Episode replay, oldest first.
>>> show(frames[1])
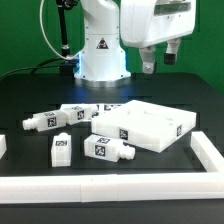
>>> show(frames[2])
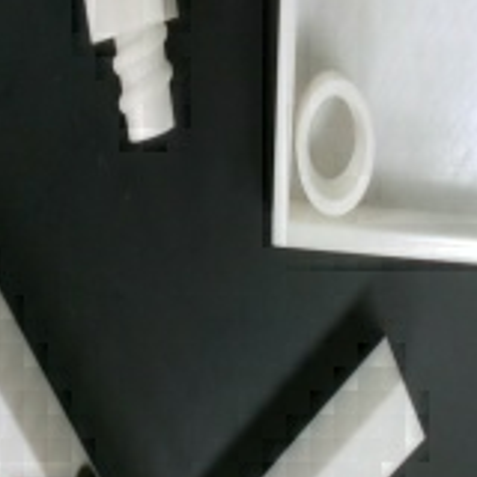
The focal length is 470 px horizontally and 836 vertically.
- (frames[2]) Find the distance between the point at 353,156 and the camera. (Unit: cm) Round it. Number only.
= 22
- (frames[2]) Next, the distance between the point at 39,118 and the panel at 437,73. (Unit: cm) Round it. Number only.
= 19
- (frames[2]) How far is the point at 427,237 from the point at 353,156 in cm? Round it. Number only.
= 4
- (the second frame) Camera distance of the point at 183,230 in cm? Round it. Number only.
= 24
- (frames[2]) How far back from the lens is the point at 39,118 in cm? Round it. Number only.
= 23
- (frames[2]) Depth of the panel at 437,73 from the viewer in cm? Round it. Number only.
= 22
